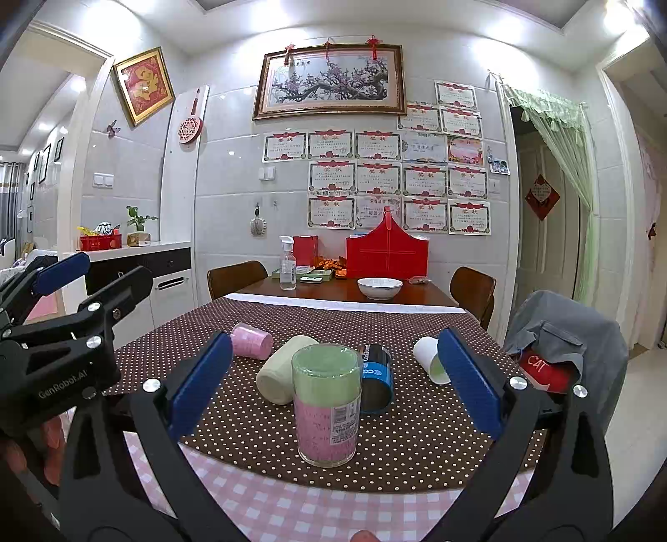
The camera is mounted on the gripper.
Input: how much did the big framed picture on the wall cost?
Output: i can't tell its price from a photo.
Input: How far is the blue can @ 377,377 to the spot at pixel 159,302? No need to be exact.
Output: 5 ft
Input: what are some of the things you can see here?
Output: there are several cups, a white bowl, a clear bottle, a table with cloths on it, chairs, certificates and a framed picture of a blossoming tree.
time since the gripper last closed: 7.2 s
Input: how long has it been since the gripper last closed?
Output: 7.2 s
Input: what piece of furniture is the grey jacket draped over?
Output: chair
Input: Please report the distance between the lens and the spot at pixel 183,72. No need to be exact.
Output: 5 ft
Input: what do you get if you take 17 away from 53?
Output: it's 36
Input: Estimate the real-world distance between the tall cup @ 326,406 and the spot at pixel 192,104. No need to be exact.
Output: 7 ft
